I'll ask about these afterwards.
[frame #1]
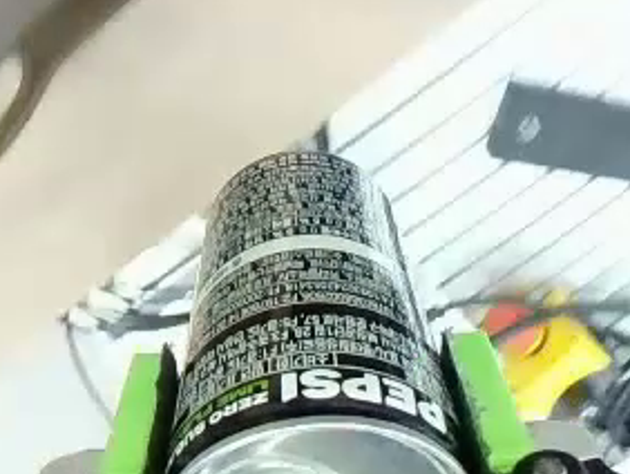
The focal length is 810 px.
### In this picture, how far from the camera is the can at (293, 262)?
Looks like 0.144m.

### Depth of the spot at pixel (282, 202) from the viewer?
It's 0.165m away.

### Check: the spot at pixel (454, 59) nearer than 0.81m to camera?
yes

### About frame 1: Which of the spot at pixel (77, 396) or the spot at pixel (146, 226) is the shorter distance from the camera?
Pretty sure it's the spot at pixel (146, 226).

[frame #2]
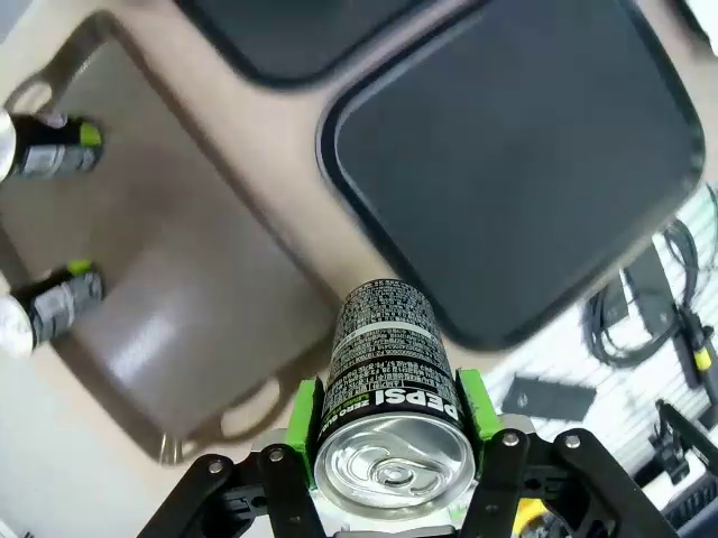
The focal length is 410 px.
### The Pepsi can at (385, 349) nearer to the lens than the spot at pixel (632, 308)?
yes

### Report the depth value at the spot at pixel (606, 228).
About 0.331m from the camera.

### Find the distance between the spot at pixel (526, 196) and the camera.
Depth: 0.327m.

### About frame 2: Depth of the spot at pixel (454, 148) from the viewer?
Roughly 0.317m from the viewpoint.

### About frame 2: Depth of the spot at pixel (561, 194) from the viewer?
0.325m or so.

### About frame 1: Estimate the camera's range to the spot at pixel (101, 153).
Estimated at 0.387m.

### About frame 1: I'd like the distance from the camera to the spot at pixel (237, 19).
Close to 0.356m.

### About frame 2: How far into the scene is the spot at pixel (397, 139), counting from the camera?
About 0.316m from the camera.

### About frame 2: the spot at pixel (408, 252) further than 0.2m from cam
yes

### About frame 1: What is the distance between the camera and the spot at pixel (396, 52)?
It's about 0.374m away.

